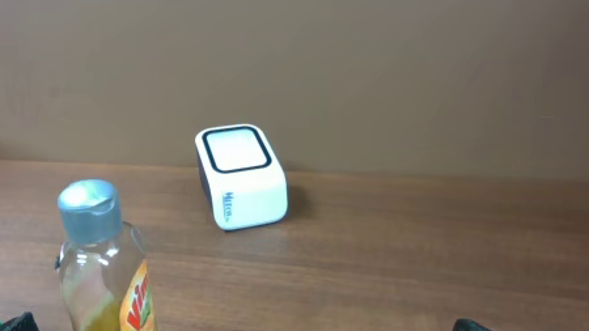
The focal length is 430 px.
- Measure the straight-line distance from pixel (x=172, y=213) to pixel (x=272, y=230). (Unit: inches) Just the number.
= 5.3
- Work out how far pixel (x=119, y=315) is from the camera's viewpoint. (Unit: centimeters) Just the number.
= 22.2
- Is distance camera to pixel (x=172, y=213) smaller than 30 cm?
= No.
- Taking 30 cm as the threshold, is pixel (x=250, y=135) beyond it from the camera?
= Yes.
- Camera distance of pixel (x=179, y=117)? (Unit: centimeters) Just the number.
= 62.3
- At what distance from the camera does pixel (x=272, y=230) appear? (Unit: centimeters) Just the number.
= 48.7
